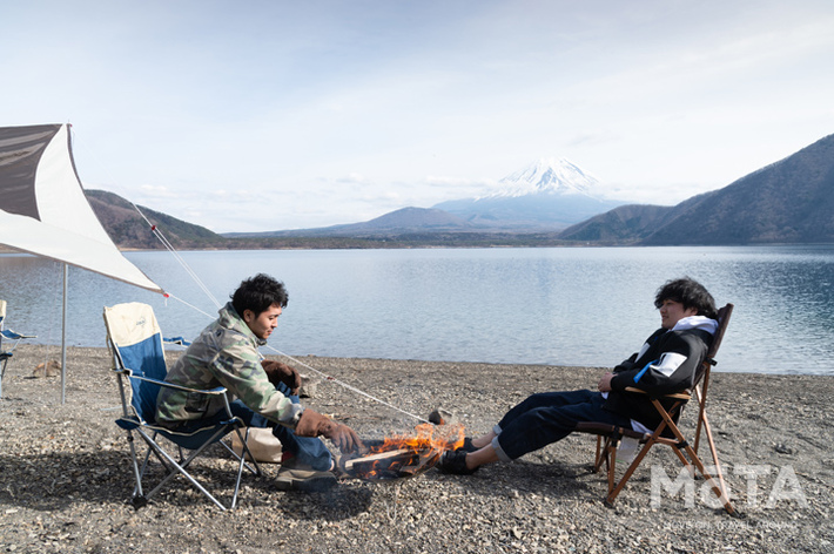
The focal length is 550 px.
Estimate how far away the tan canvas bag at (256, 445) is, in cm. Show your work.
Endpoints: (231, 445), (281, 445)
Actual size ~ 38.0 cm
Size in the image = 281 - 231 = 50 px
Depth = focal length * actual size / size in the image = 550 * 38.0 / 50 = 418.0 cm
